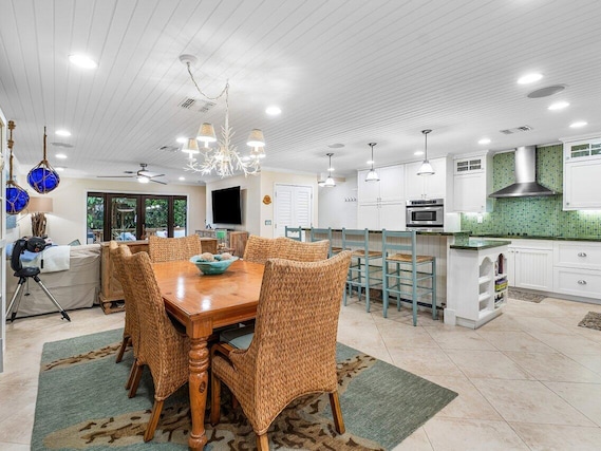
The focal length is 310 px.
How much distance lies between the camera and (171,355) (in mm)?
1646

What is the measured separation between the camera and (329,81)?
2.72 metres

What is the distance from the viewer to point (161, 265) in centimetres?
281

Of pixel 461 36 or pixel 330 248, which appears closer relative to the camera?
pixel 461 36

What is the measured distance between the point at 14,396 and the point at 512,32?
4.00 m

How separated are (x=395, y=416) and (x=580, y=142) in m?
5.00

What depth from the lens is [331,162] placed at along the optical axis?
6280mm

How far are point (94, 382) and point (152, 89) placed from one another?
2444 millimetres

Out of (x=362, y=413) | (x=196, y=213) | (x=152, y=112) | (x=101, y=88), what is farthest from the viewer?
(x=196, y=213)

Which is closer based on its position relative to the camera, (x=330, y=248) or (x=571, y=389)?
(x=571, y=389)

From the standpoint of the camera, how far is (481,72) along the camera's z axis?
8.46 ft

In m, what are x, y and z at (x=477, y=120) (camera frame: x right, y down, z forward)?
(2.15, -1.27, 3.81)

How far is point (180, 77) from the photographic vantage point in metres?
2.60

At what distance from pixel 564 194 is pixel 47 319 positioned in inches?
280

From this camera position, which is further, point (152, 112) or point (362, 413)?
point (152, 112)

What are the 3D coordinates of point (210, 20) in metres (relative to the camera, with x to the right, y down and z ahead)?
(-0.54, -1.24, 1.87)

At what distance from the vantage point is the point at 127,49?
2.17 metres

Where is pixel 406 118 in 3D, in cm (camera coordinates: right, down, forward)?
(125, -126, 371)

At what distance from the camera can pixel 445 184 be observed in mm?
5623

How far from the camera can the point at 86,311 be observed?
3.86m

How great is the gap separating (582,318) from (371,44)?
13.0 ft

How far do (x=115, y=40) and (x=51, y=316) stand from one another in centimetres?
327

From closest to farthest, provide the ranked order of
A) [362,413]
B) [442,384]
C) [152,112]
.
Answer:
[362,413]
[442,384]
[152,112]
